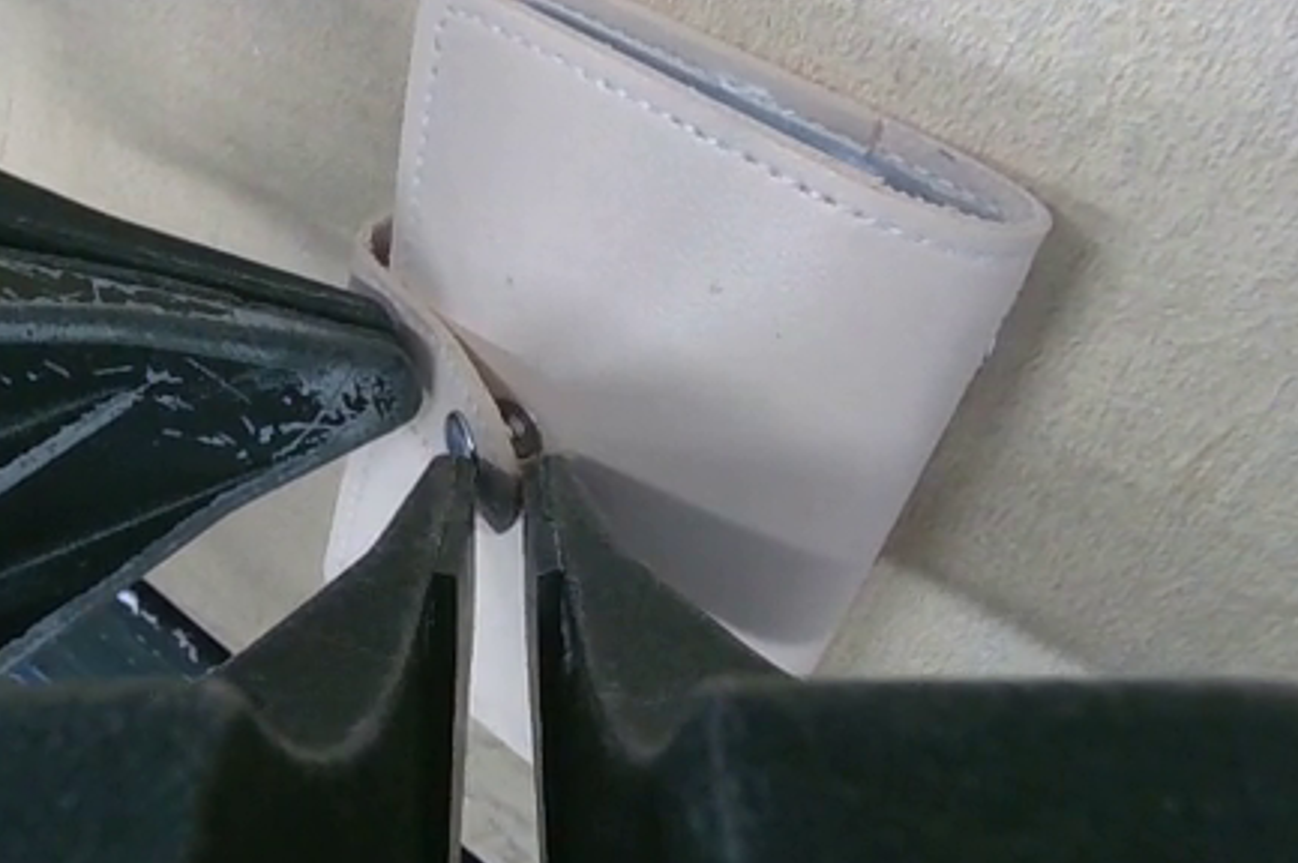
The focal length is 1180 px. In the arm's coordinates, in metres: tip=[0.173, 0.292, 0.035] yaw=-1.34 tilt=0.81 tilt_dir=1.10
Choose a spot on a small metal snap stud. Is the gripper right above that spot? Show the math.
Small metal snap stud: pixel (460, 430)
Going straight down, the gripper lands at: (609, 412)
Gap right in the image ≈ -0.006 m
Gap up in the image ≈ 0.006 m
Image right, in the arm's axes = (cos(yaw), sin(yaw)) = (cos(-1.34), sin(-1.34)) = (0.229, -0.973)
Image up, in the arm's axes = (-sin(yaw), cos(yaw)) = (0.973, 0.229)
Move = gap right × image right + gap up × image up = -0.006 × (0.229, -0.973) + 0.006 × (0.973, 0.229) = (0.004, 0.007) m
Target = tip + move = (0.173, 0.292) + (0.004, 0.007) = (0.177, 0.299) m
Length of the move = √(0.004² + 0.007²) = 0.008 m
Lined up (within 0.02 m)? 0.008 < 0.02, so yes
